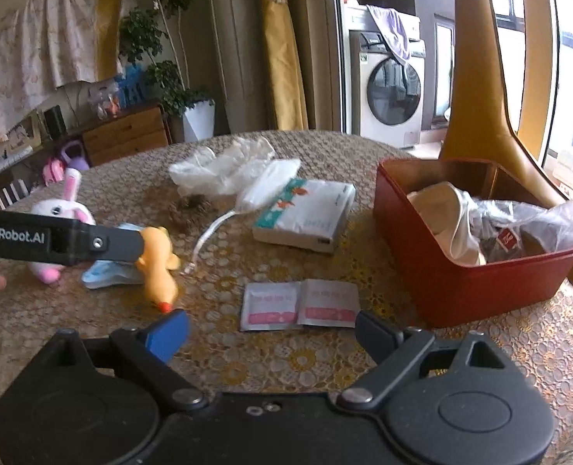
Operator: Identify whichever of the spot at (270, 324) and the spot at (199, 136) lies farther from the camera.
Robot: The spot at (199, 136).
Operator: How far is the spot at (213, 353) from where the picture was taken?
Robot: 20.5 cm.
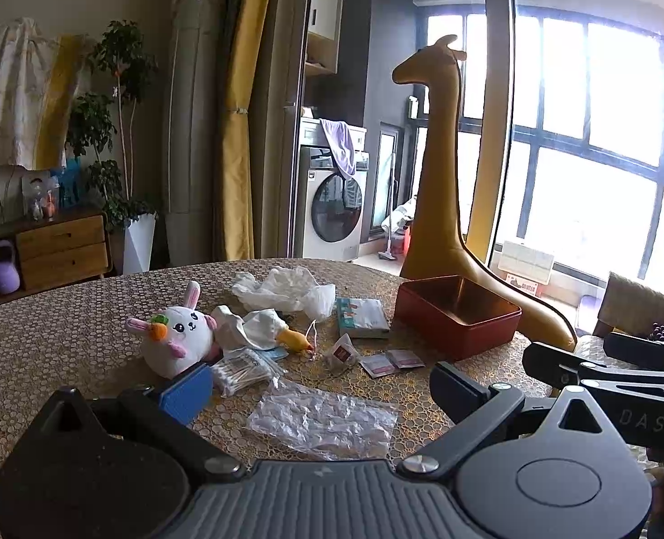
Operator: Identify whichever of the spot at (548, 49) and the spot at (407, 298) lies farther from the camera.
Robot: The spot at (548, 49).
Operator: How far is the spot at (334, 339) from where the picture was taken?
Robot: 54.0 cm.
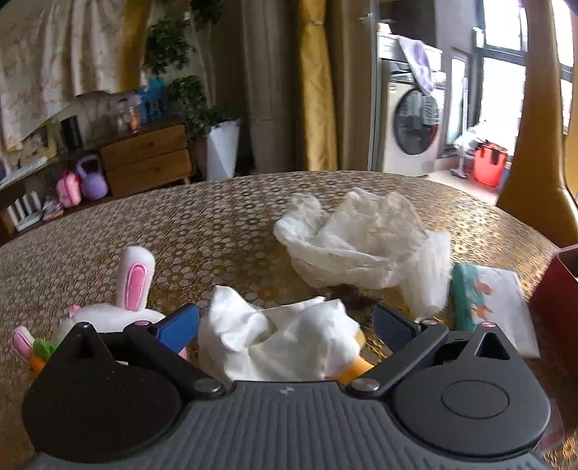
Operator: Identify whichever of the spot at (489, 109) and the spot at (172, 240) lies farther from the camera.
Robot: The spot at (489, 109).
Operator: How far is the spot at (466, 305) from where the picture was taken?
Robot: 19.0 cm.
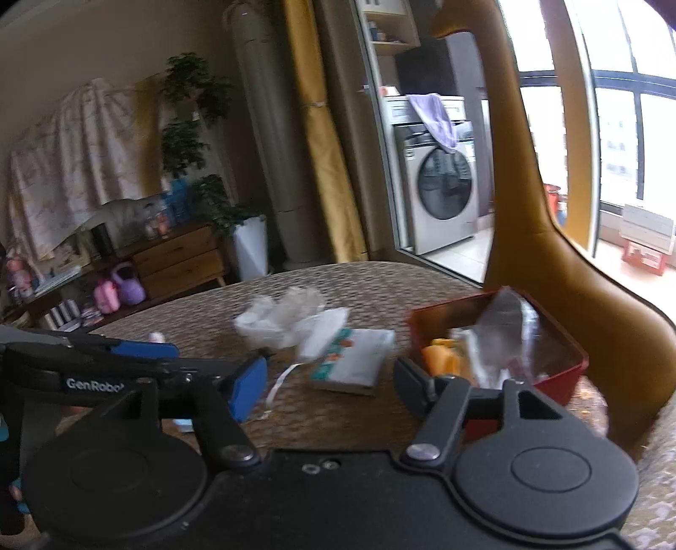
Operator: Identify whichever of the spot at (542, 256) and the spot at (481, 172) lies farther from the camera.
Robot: The spot at (481, 172).
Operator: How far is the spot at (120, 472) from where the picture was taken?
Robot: 4.2 cm.
